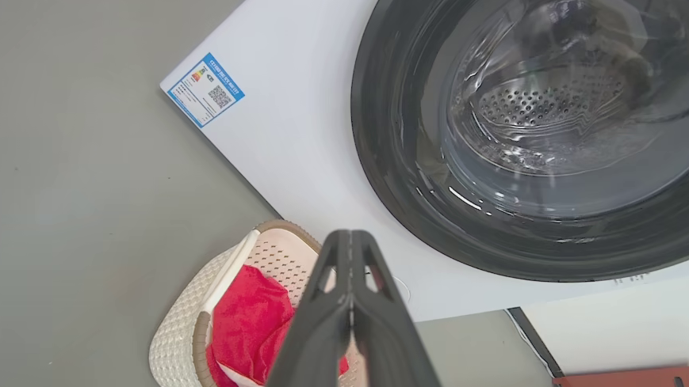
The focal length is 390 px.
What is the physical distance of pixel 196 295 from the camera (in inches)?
17.03

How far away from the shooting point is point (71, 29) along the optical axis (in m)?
0.522

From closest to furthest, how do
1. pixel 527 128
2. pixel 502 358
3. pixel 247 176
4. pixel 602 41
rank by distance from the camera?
1. pixel 602 41
2. pixel 527 128
3. pixel 247 176
4. pixel 502 358

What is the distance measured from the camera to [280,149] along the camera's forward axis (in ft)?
1.888

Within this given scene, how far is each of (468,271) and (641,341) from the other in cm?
136.7

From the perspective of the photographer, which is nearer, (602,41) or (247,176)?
(602,41)

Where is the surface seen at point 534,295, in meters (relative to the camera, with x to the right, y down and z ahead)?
(0.309, 0.166, 0.614)

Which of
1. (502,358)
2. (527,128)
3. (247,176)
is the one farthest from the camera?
(502,358)

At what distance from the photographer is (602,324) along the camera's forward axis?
1459mm

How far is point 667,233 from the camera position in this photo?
464 mm

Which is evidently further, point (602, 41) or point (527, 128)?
point (527, 128)

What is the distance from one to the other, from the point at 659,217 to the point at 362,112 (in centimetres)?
38.8

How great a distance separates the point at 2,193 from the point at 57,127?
0.102m

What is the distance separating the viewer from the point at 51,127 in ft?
1.516

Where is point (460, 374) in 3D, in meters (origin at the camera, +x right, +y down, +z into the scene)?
(0.325, 0.510, 1.056)

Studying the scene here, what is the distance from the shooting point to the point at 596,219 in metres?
0.505

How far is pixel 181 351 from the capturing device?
379 mm

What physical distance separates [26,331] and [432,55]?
49.8 cm

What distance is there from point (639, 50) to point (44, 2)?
70.0cm

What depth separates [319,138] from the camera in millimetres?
543

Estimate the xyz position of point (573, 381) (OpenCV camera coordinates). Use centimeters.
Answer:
(102.7, 84.3, 165.4)

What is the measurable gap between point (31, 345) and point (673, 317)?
1.822 m
